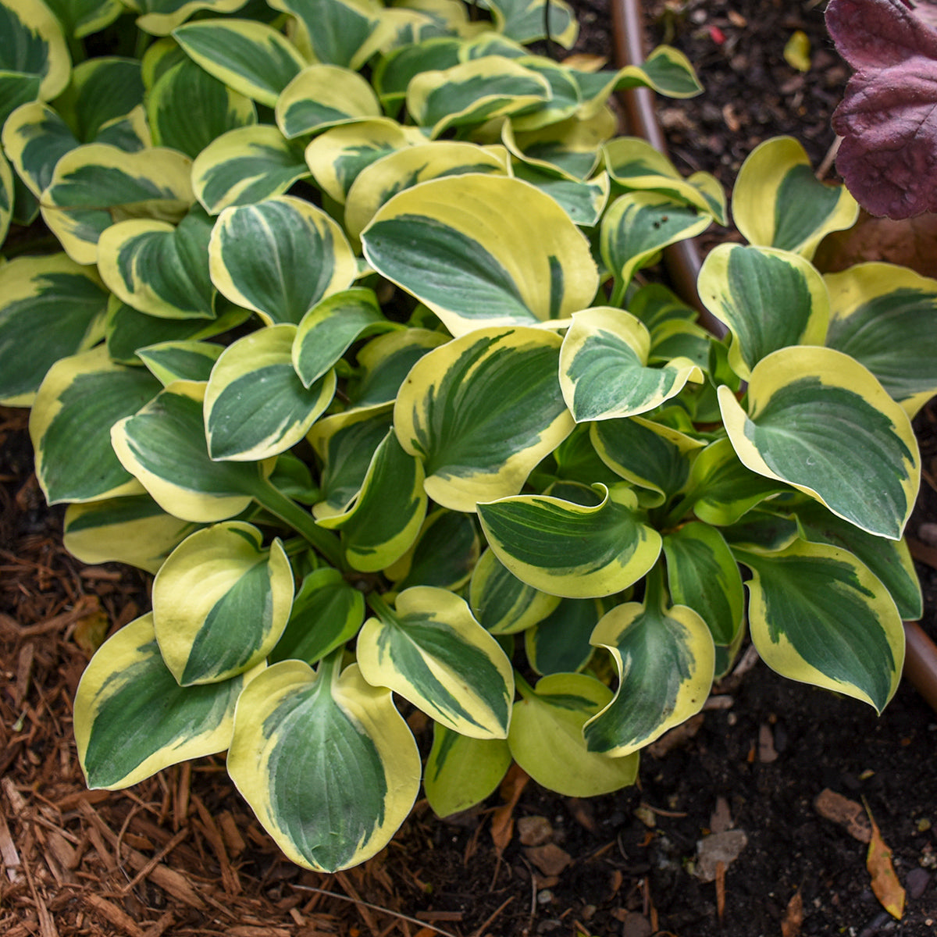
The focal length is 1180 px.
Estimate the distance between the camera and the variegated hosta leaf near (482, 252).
The camera is 20.0 inches from the variegated hosta leaf near (482, 252).
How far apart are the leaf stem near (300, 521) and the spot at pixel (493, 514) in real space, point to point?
Roughly 4.6 inches in a straight line.
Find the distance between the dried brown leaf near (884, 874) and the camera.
Somewhere near 20.6 inches.
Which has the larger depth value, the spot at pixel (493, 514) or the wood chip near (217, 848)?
Farther: the wood chip near (217, 848)
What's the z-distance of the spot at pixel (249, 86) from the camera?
It's roughly 22.8 inches from the lens.
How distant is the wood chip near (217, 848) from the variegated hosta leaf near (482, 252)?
It comes to 11.4 inches.
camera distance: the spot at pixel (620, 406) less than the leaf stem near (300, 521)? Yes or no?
yes
